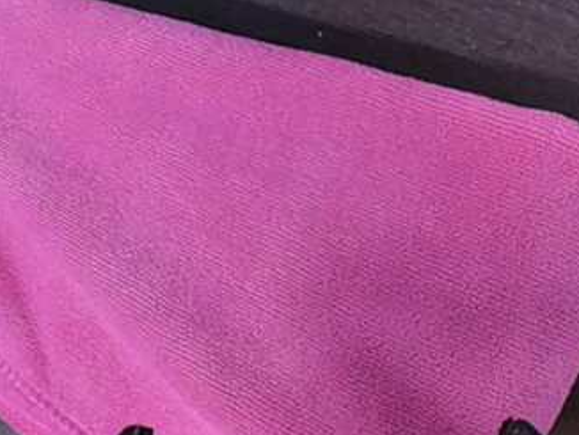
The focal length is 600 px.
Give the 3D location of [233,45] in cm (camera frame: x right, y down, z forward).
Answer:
(-1.5, -4.5, 15.3)

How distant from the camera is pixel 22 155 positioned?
167 millimetres

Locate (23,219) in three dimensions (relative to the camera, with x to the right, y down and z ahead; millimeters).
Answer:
(-78, 2, 167)

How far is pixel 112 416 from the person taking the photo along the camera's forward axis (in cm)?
16.4

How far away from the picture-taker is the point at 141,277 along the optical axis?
0.153 metres

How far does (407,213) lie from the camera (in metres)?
0.137

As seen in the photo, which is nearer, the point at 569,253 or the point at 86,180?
the point at 569,253

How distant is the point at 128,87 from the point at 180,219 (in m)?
0.040

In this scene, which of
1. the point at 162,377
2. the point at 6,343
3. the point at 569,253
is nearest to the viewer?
the point at 569,253

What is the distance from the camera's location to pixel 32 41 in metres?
0.170

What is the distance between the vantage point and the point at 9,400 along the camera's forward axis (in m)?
0.182

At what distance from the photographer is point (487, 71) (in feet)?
0.521

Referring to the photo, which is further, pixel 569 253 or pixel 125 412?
pixel 125 412

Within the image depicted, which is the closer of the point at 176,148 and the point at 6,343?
the point at 176,148

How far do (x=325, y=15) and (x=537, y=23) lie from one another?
0.064 m

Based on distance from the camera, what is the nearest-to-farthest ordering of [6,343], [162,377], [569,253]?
[569,253] → [162,377] → [6,343]

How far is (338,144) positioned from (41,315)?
10.4 centimetres

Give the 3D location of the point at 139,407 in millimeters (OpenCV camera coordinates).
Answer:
(-42, 53, 160)

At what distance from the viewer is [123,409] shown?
0.162 m

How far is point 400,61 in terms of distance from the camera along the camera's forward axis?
16.7 cm

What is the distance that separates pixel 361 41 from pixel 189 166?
6.4 centimetres

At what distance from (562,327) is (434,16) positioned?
0.095 metres

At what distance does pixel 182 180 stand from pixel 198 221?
0.012m
